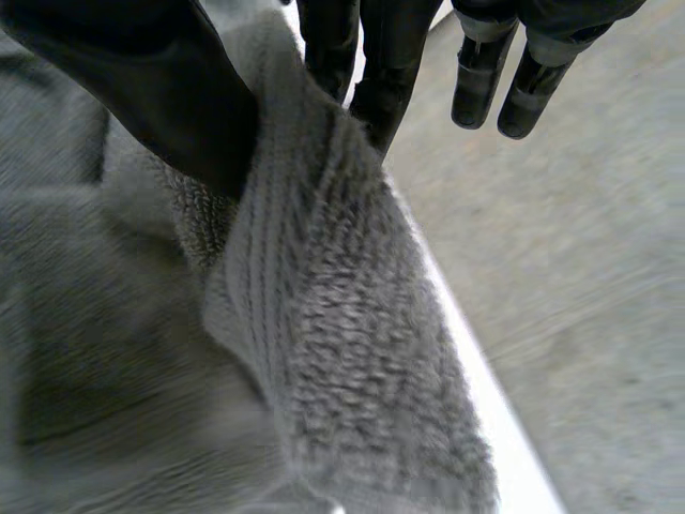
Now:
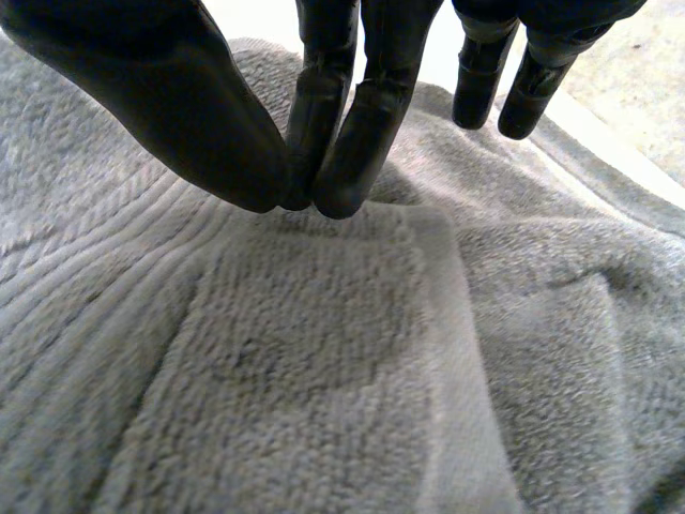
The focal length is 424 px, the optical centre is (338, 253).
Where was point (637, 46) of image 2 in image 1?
[476, 211]
